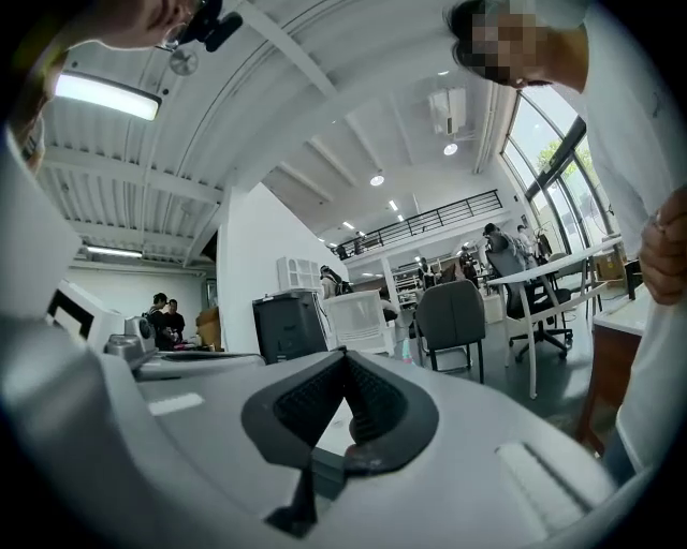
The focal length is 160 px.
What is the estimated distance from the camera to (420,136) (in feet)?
12.573

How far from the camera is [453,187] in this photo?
15.223 ft

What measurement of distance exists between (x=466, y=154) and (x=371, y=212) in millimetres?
4231

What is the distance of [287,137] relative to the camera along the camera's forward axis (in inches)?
44.12

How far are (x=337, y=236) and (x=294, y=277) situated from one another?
497.0 centimetres

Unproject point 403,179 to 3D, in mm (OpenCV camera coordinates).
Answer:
(2145, -3495, 5387)

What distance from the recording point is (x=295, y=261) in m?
3.068

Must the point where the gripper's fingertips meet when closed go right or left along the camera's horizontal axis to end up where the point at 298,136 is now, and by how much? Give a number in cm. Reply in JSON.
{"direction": "left", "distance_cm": 40.2}

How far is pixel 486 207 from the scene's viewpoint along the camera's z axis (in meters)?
4.022

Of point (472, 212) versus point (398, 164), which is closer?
point (472, 212)

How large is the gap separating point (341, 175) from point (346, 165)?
0.465 m

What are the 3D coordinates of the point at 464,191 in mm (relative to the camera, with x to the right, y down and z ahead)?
(4072, -2802, 4485)

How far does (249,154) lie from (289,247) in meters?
2.126

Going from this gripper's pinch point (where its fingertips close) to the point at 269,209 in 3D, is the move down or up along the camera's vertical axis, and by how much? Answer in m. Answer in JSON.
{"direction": "up", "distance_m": 1.370}

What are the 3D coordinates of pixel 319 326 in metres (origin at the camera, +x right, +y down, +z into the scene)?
(-0.263, 0.537, 1.552)

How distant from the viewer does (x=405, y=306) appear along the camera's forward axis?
20.405 ft

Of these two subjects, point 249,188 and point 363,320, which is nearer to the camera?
point 363,320

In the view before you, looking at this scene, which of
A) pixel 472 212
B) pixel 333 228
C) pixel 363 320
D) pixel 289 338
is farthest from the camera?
pixel 333 228

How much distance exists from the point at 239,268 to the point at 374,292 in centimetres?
129.3

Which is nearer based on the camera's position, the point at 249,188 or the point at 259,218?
the point at 249,188

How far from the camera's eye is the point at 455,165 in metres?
4.471

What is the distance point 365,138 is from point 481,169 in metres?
4.012

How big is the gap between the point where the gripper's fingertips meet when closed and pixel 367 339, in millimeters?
1158

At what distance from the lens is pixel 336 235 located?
7477 millimetres

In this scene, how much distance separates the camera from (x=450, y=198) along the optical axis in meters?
4.779

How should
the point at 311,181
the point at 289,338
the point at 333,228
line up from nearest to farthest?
the point at 289,338
the point at 311,181
the point at 333,228

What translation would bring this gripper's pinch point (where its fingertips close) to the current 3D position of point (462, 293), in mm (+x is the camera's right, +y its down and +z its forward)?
(669, 64, 696)
